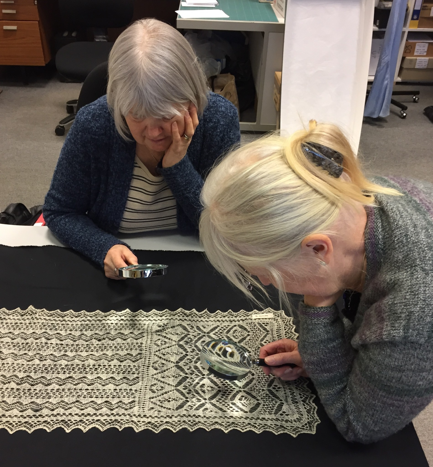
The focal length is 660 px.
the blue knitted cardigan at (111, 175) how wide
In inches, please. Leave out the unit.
21.2
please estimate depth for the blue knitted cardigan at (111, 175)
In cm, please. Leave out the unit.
166.3
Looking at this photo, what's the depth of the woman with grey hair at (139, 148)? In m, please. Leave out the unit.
1.675
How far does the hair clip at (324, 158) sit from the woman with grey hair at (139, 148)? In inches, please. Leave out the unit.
24.4
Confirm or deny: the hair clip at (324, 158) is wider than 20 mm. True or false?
True
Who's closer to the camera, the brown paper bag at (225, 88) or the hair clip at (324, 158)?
hair clip
